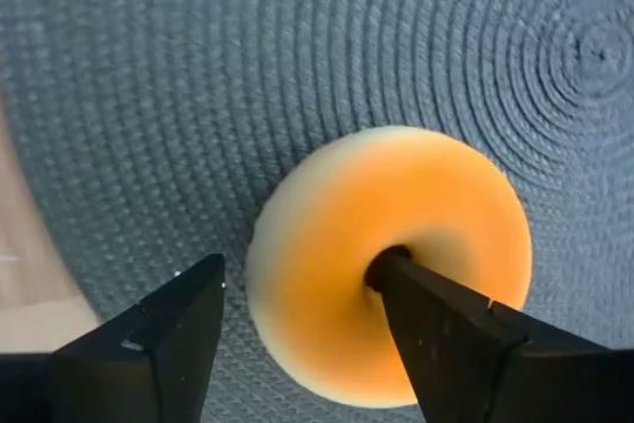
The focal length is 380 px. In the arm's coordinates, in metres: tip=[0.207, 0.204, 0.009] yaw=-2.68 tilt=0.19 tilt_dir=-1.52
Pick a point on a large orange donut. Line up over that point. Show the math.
Large orange donut: at (341, 259)
Spot straight below the gripper: (310, 275)
Gap right in the picture ~ 0.006 m
Gap up in the picture ~ 0.008 m
Picture right, in the arm's axes = (cos(yaw), sin(yaw)) = (cos(-2.68), sin(-2.68)) = (-0.895, -0.445)
Picture up, in the arm's axes = (-sin(yaw), cos(yaw)) = (0.445, -0.895)
Move = gap right * picture right + gap up * picture up = 0.006 * (-0.895, -0.445) + 0.008 * (0.445, -0.895) = (-0.002, -0.010) m
Target = tip + move = (0.207, 0.204) + (-0.002, -0.010) = (0.205, 0.194) m
Distance to move = sqrt((-0.002)**2 + (-0.010)**2) = 0.010 m
Lined up before moving (within 0.02 m)? 0.010 < 0.02, so yes
